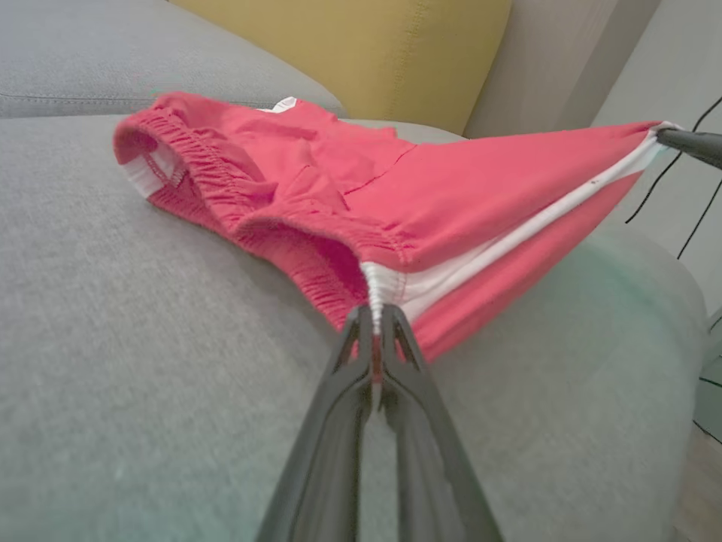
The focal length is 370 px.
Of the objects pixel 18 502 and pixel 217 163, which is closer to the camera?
pixel 18 502

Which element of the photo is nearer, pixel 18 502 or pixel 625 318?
pixel 18 502

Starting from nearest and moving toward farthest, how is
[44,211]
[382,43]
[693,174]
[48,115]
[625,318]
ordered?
[44,211], [625,318], [48,115], [382,43], [693,174]

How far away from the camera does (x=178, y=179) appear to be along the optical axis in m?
0.190

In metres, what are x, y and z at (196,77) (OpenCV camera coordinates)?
(-0.233, -0.274, 0.534)

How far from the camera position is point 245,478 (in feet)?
0.357

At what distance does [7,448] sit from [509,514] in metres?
0.159

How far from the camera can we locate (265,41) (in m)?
0.924

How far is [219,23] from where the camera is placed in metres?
1.068

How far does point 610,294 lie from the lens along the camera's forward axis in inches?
10.78

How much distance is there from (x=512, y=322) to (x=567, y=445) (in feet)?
0.229

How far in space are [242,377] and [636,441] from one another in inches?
7.60

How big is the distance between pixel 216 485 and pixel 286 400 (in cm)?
3.4

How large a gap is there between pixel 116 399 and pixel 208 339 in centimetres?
3.5

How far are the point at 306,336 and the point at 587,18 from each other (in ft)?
2.888

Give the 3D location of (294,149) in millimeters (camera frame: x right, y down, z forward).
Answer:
(-38, -70, 216)

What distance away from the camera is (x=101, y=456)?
102 millimetres

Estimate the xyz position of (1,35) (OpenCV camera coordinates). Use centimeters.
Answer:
(-48.3, -31.7, 48.8)

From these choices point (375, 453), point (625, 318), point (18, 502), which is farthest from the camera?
point (625, 318)

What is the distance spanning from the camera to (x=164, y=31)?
25.39 inches

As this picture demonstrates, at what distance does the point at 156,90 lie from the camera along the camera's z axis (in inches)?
19.14

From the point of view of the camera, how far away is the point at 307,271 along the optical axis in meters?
0.158

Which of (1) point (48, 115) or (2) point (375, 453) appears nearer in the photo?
(2) point (375, 453)
